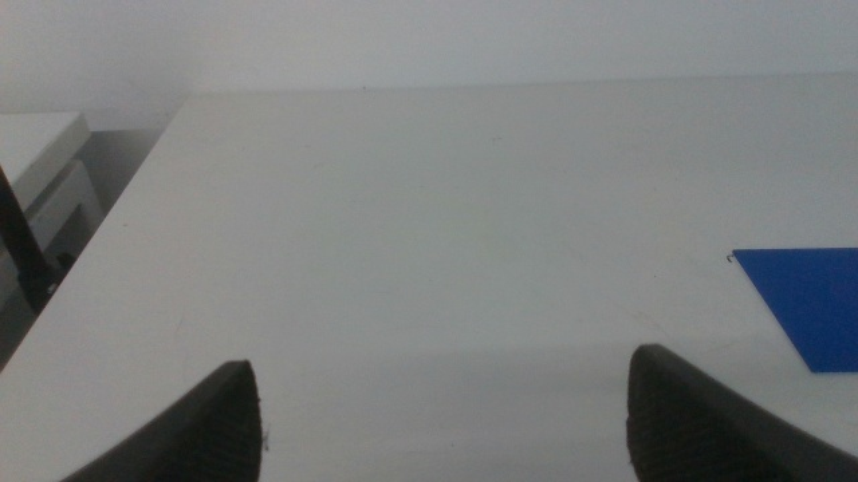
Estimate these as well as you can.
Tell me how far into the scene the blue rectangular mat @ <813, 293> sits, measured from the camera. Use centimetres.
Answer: 34.1
